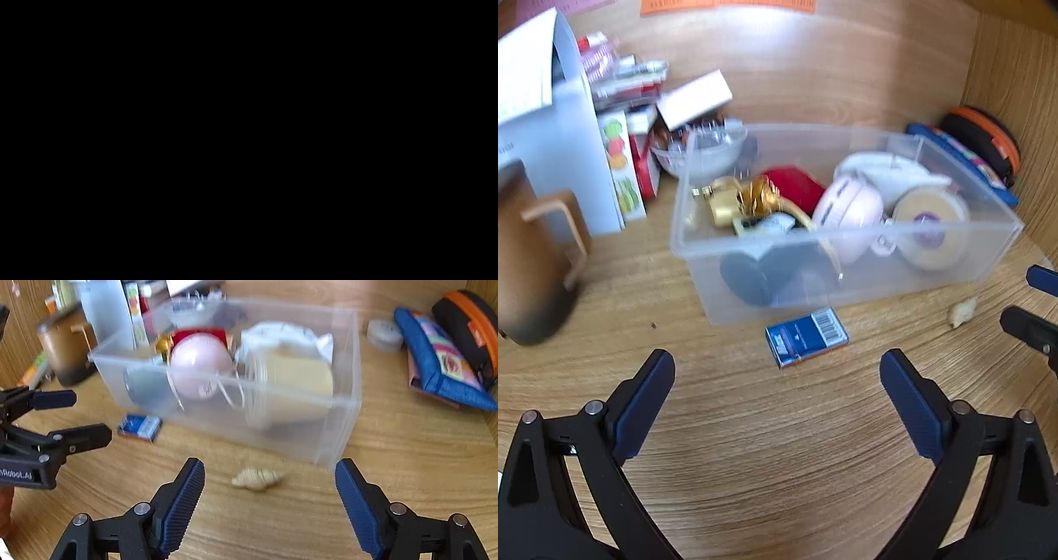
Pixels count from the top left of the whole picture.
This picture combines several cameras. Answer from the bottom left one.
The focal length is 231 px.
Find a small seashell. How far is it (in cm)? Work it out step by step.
Pixel: (258, 478)
Edges: (234, 477), (279, 481)
Span in the image = sqrt((279 - 234)^2 + (481 - 477)^2) = 45 px
True span: about 3.5 cm
Depth = focal length * true span / span in the image = 231 * 3.5 / 45 = 18.0 cm
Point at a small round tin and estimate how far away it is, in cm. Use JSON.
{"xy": [384, 334], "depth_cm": 31.6}
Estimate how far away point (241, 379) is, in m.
0.146
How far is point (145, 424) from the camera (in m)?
0.208
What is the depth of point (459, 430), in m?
0.205
